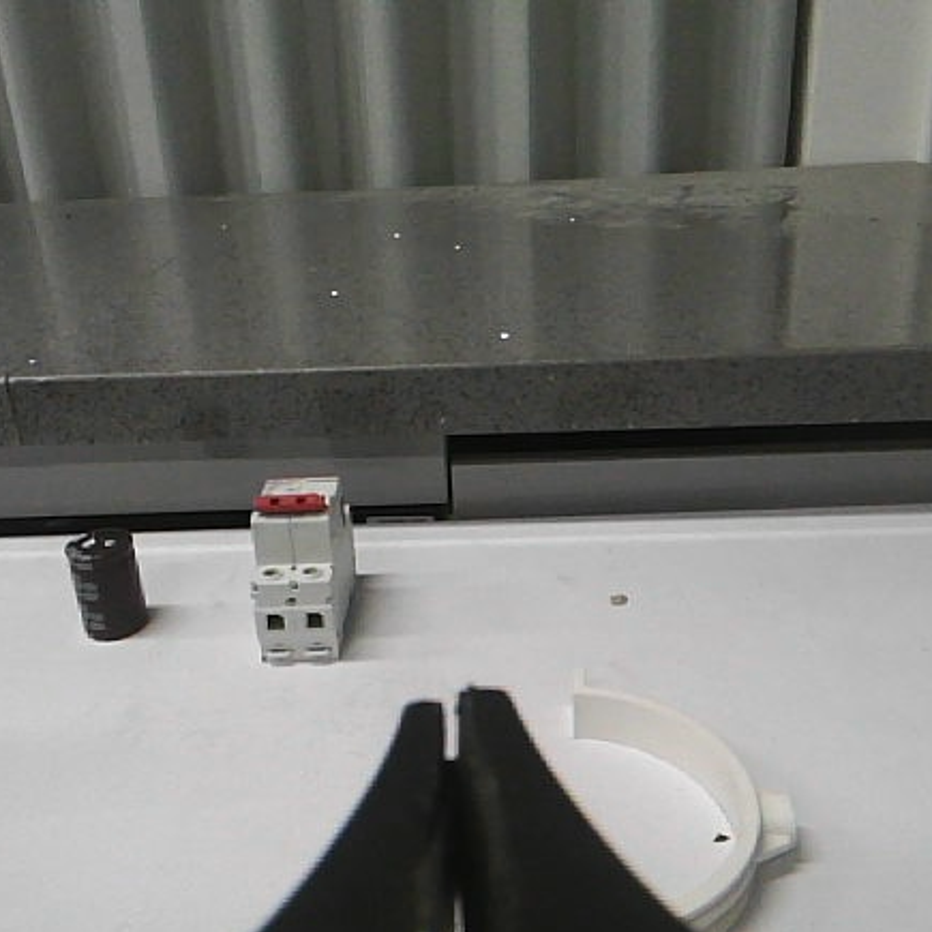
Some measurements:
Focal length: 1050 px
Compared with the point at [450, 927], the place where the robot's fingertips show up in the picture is higher.
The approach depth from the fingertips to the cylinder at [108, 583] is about 0.34 metres.
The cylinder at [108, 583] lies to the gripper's left.
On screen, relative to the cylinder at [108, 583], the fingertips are lower.
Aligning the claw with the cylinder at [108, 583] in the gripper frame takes 0.16 metres left and 0.14 metres down.
